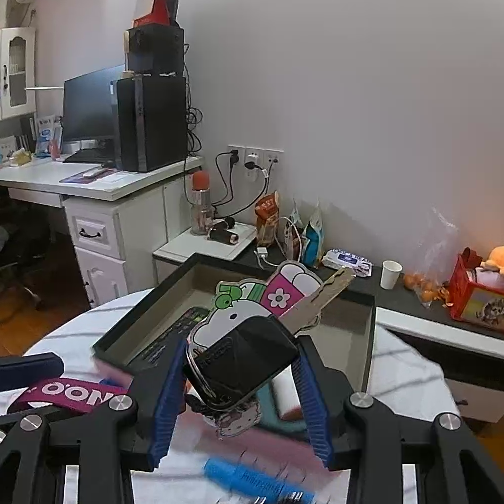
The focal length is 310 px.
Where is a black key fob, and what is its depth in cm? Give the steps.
Position in the image: (225, 374)
Opposite edges: (196, 391), (287, 331)
Span in pixels = sqrt((287 - 196)^2 + (391 - 331)^2) = 109 px
Real span: about 4.0 cm
Depth = focal length * real span / span in pixels = 310 * 4.0 / 109 = 11.4 cm
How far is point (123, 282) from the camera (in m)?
1.08
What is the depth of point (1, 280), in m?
1.42
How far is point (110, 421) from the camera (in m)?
0.07
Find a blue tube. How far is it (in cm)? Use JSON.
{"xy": [239, 479], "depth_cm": 22.5}
